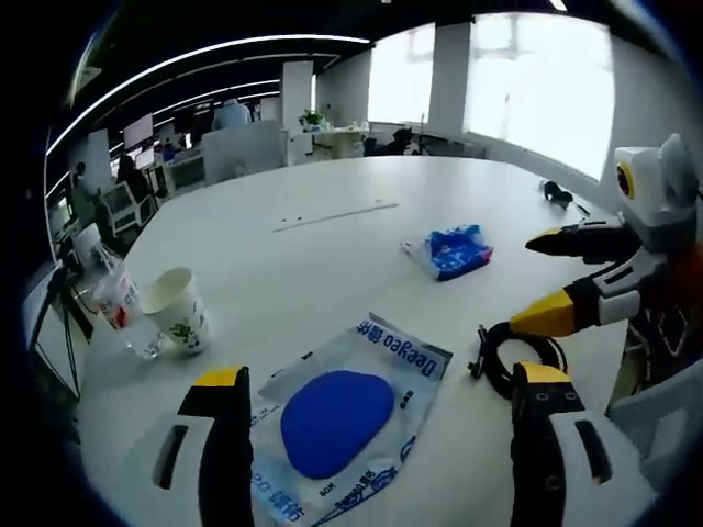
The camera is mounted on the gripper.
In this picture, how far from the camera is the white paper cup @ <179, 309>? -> Approx. 16.4 cm
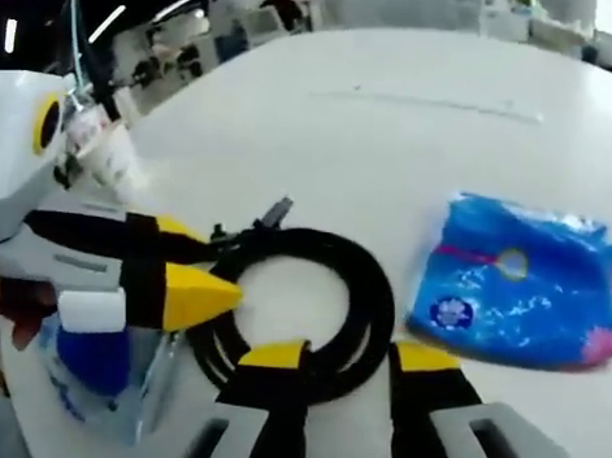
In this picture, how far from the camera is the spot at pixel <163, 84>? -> Approx. 396.3 cm
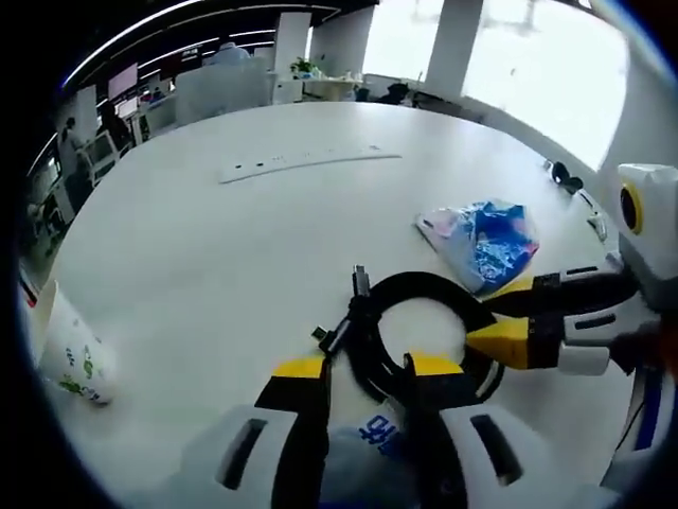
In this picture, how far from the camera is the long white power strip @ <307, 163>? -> Approx. 29.1 cm
